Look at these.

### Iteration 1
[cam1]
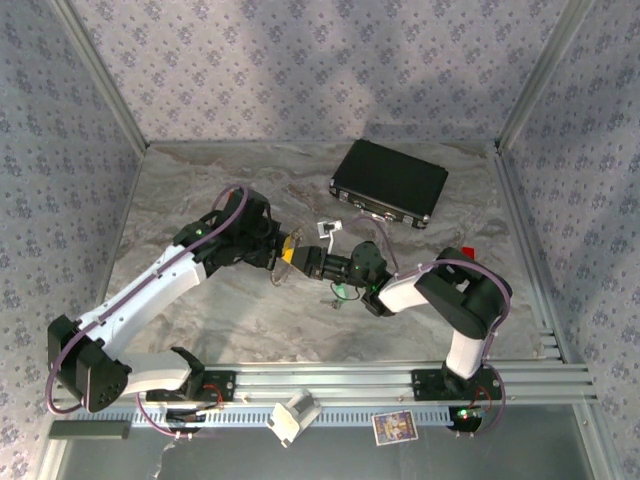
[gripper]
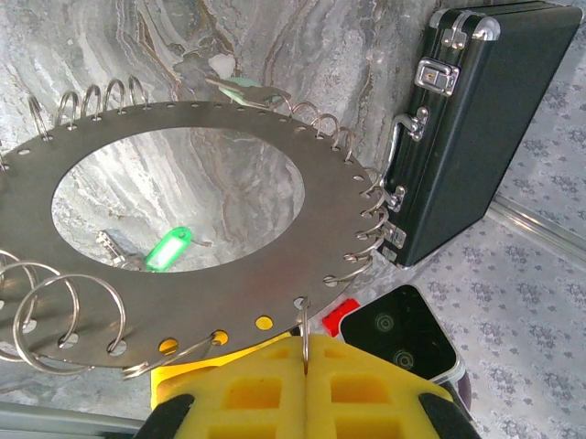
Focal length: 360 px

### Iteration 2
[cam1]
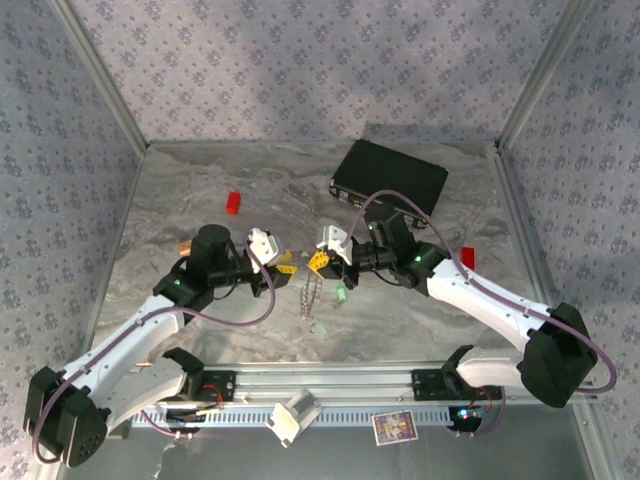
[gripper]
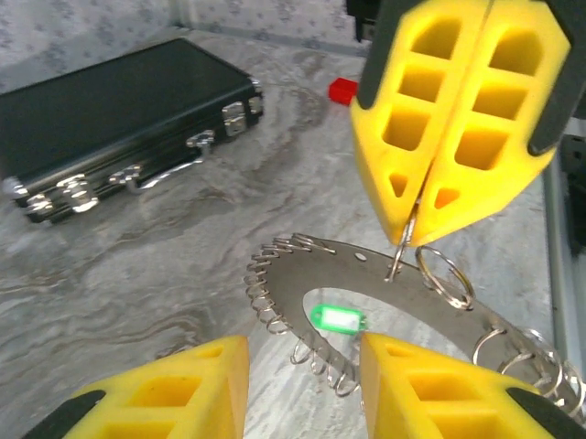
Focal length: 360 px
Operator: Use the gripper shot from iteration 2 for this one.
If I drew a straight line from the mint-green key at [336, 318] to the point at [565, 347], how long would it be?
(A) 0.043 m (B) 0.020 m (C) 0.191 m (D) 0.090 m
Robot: (C)
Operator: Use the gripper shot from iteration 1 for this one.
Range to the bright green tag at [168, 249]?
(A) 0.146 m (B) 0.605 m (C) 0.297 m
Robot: (C)
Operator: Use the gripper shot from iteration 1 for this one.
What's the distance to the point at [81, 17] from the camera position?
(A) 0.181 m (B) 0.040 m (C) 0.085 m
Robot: (A)
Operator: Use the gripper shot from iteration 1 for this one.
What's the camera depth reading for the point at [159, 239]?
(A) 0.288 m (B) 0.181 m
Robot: (A)
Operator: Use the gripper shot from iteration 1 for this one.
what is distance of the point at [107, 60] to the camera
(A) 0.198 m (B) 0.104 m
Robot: (A)
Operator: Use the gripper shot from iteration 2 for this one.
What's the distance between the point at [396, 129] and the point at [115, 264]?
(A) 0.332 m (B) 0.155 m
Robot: (A)
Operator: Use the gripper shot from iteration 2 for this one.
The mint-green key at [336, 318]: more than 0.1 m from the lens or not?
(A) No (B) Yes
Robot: (B)
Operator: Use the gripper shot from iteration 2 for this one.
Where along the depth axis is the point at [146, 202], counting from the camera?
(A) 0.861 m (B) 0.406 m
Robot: (B)
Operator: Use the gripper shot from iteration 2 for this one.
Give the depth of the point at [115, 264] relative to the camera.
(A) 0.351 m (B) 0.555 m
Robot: (A)
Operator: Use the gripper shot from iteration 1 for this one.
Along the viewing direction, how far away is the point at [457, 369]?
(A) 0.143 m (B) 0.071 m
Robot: (A)
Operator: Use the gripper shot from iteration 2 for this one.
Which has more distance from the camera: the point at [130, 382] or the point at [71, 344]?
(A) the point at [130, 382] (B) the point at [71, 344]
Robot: (B)
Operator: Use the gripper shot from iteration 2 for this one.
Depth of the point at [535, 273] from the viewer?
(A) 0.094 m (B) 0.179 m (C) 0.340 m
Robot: (C)
